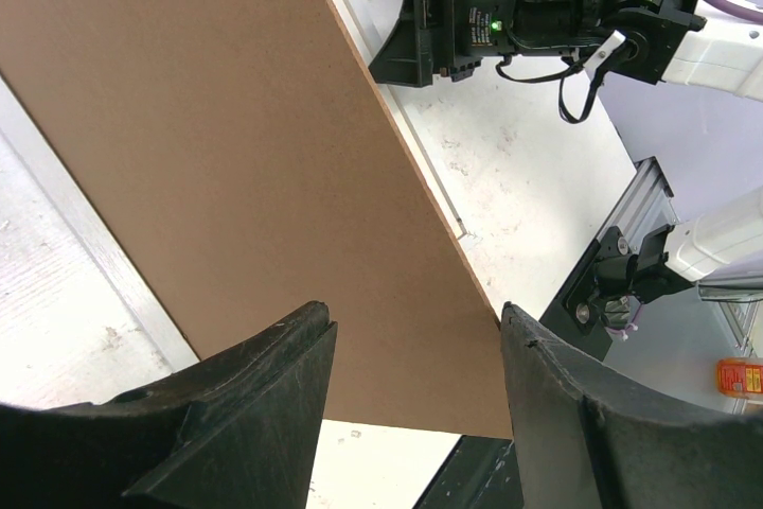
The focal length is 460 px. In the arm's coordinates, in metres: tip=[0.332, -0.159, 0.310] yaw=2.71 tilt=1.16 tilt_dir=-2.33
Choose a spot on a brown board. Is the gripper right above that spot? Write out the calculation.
Brown board: pixel (238, 76)
Going straight down, the gripper lands at: (348, 317)
Offset right in the image ≈ -0.051 m
Offset up in the image ≈ 0.085 m
Image right, in the arm's axes = (cos(yaw), sin(yaw)) = (cos(2.71), sin(2.71)) = (-0.908, 0.418)
Image up, in the arm's axes = (-sin(yaw), cos(yaw)) = (-0.418, -0.908)
Move = offset right × image right + offset up × image up = -0.051 × (-0.908, 0.418) + 0.085 × (-0.418, -0.908) = (0.011, -0.098) m
Goal = tip + move = (0.332, -0.159) + (0.011, -0.098) = (0.343, -0.257) m
Length of the move = √(0.011² + (-0.098)²) = 0.099 m
Lined up (within 0.02 m)? 0.099 ≥ 0.02, so no
